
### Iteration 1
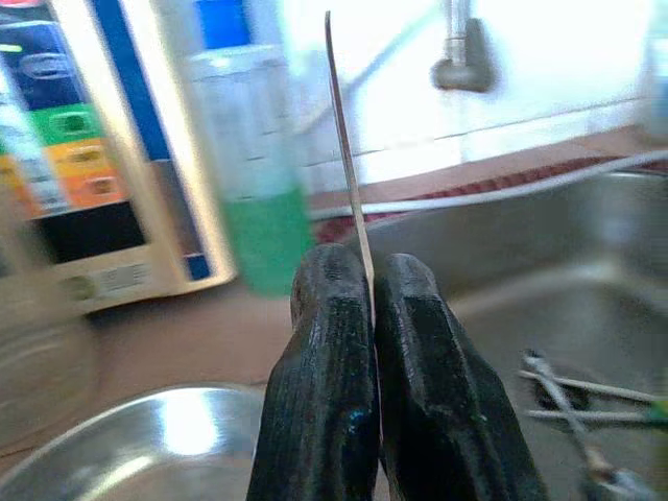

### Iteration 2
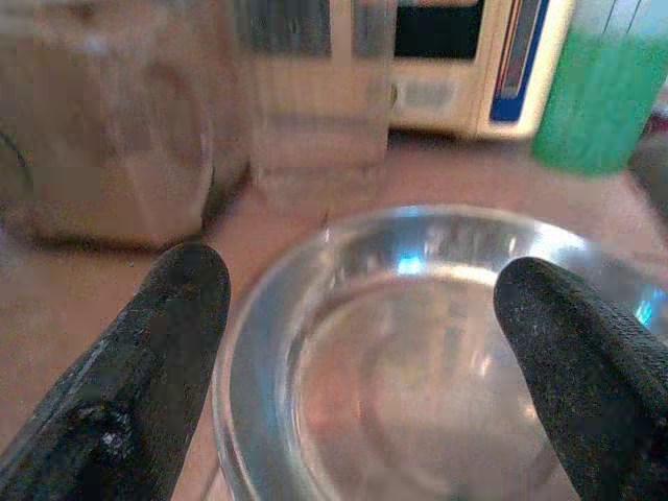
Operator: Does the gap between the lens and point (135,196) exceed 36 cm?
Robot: No.
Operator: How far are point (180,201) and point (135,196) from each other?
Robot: 2.0 cm.
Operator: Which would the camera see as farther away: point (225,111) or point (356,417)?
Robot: Point (225,111).
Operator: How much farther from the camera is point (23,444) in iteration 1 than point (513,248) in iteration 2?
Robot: 3.2 cm.
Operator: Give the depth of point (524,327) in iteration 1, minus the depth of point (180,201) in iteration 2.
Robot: 27.2 cm.
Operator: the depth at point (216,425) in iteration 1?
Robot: 20.7 cm.
